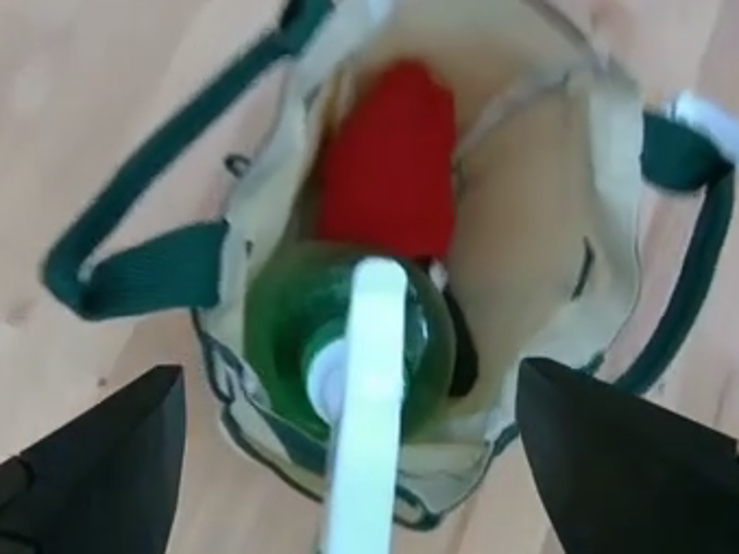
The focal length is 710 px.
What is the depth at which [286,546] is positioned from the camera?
0.339 meters

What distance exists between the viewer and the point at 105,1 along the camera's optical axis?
1.174 feet

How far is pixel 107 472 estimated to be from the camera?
0.071 metres

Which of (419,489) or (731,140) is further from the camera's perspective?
(731,140)

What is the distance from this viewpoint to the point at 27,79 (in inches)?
13.33

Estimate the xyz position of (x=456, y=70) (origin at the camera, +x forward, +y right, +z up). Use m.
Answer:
(0.290, 0.034, 0.083)

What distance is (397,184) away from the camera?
1.029 feet

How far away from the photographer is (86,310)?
199 mm

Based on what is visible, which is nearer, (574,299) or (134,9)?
(574,299)

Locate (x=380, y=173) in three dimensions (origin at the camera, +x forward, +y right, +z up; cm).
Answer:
(31.2, 0.4, 4.5)

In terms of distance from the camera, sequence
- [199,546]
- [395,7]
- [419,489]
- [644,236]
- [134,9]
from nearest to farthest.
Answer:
[419,489]
[395,7]
[199,546]
[134,9]
[644,236]

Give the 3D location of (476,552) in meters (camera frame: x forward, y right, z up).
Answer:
(0.366, 0.052, -0.138)

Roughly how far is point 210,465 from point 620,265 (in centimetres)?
20.4

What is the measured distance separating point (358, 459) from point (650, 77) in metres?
0.366

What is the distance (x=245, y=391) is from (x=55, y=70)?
0.750 feet

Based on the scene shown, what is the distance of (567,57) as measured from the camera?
10.44 inches

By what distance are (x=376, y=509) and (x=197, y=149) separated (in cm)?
24.2

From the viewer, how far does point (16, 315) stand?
12.56 inches

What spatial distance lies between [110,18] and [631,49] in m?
0.309

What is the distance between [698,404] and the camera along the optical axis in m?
0.418

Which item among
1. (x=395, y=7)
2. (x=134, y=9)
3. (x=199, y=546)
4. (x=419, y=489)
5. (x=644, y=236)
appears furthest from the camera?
(x=644, y=236)

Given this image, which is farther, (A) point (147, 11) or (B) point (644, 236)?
(B) point (644, 236)

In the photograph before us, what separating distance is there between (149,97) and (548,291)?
0.223 metres
